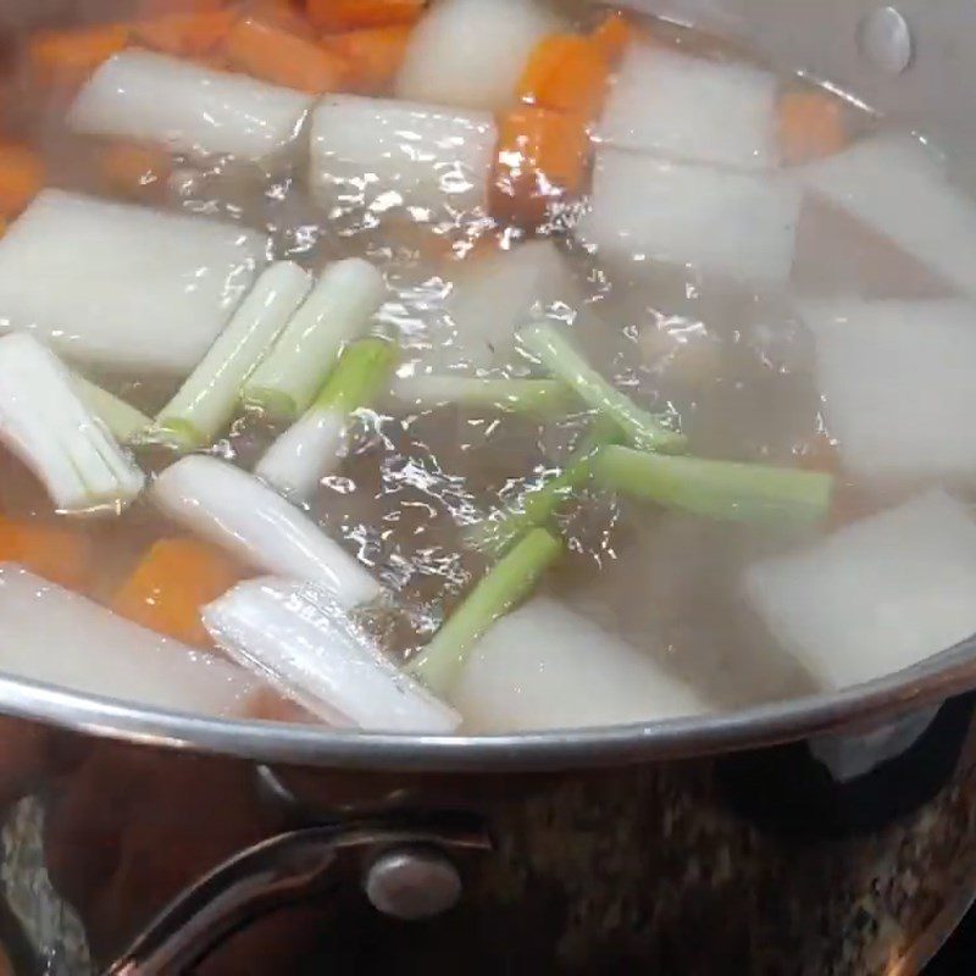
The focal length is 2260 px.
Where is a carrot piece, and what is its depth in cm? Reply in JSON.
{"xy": [176, 588], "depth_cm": 42.8}
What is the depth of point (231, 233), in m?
0.50
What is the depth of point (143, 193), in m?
0.52
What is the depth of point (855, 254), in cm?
52.2
